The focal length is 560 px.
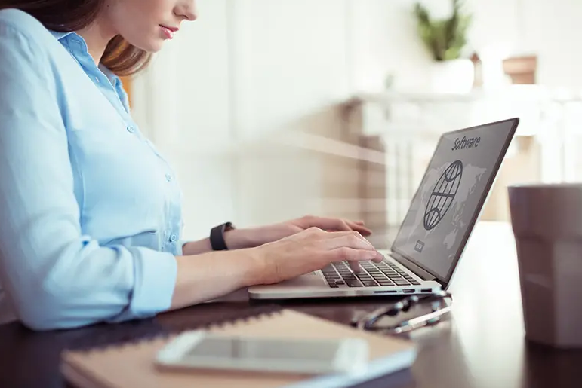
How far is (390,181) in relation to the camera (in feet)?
9.39

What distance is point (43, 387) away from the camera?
43 centimetres

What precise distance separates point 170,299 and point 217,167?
2256mm

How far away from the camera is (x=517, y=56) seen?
3187 millimetres

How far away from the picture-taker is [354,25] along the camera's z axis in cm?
305

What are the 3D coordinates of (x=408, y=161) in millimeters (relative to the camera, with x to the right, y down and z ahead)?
(601, -165, 2858)

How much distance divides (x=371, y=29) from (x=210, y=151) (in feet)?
3.71

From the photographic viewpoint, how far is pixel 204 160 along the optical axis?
2.85 m

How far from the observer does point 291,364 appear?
14.7 inches

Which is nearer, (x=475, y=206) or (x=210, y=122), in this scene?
(x=475, y=206)

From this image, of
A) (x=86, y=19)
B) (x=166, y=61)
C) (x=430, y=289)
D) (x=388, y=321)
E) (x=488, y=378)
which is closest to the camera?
(x=488, y=378)

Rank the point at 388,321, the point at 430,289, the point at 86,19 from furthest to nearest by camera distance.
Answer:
the point at 86,19
the point at 430,289
the point at 388,321

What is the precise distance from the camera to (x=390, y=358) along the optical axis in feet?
1.35

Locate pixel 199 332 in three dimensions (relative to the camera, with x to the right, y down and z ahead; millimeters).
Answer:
(-72, 110, 445)

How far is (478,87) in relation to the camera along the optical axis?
3.03 m

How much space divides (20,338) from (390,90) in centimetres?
255

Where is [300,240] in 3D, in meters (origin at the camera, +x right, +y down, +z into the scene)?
(0.01, 0.06, 0.76)

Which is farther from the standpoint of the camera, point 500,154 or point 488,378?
point 500,154

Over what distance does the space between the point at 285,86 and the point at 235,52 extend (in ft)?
1.02

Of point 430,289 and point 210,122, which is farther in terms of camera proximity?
point 210,122

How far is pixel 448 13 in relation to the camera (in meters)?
3.16

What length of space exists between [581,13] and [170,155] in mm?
2412

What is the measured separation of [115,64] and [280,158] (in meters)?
1.78
